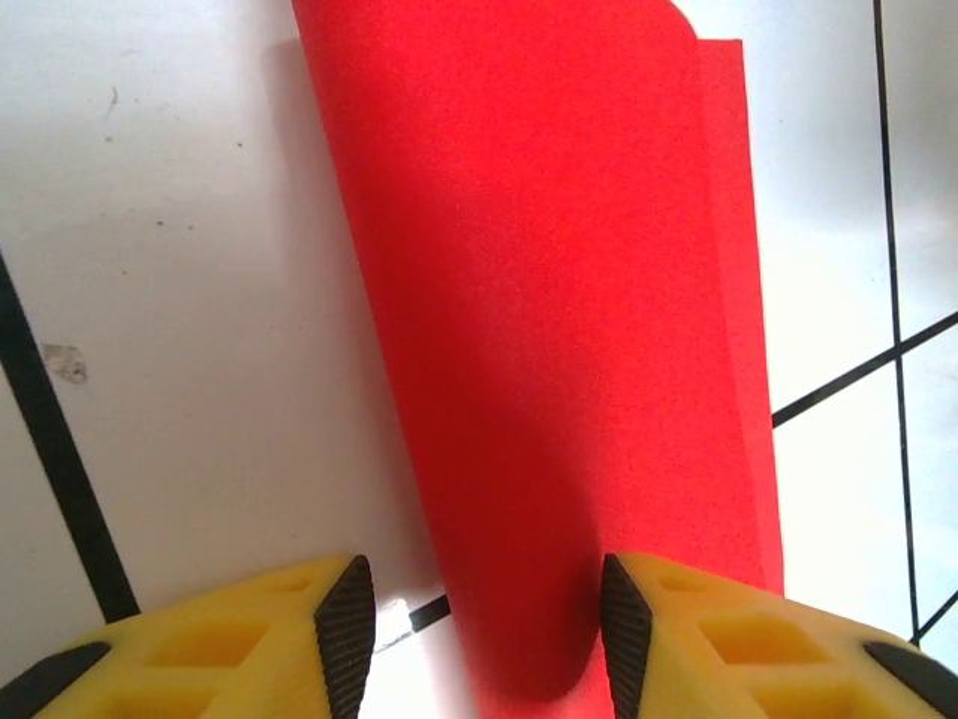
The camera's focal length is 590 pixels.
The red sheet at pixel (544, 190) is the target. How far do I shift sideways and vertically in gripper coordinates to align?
The gripper should go 0.4in right and 2.1in up.
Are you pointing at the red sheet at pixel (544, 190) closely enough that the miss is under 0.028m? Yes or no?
No
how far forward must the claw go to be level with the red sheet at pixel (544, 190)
1.2in along the approach axis.
